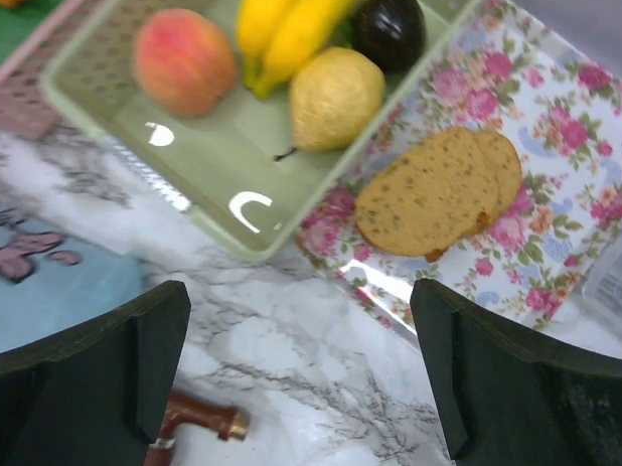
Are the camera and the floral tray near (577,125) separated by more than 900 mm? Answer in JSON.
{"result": false}

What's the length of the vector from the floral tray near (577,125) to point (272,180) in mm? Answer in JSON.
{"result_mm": 280}

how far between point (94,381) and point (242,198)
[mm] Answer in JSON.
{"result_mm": 273}

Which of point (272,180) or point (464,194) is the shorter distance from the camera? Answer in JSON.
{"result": "point (464,194)"}

